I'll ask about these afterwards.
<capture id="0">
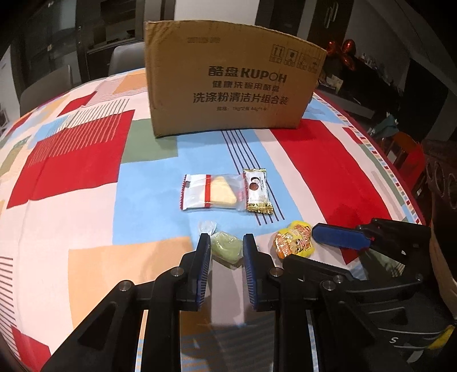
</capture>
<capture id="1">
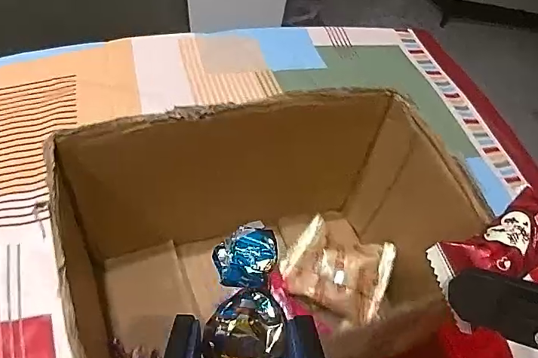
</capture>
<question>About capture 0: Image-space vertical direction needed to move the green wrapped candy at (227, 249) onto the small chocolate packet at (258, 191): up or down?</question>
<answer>up</answer>
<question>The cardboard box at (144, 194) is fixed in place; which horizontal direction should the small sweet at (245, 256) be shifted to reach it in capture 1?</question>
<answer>left</answer>
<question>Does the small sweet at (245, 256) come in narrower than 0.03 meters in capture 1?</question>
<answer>yes</answer>
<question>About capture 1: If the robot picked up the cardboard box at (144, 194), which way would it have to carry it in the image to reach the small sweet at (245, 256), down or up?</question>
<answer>down</answer>
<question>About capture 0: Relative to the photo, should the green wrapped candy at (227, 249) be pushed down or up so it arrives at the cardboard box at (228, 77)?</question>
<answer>up</answer>
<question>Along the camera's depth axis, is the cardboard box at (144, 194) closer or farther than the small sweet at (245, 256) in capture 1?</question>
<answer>farther</answer>
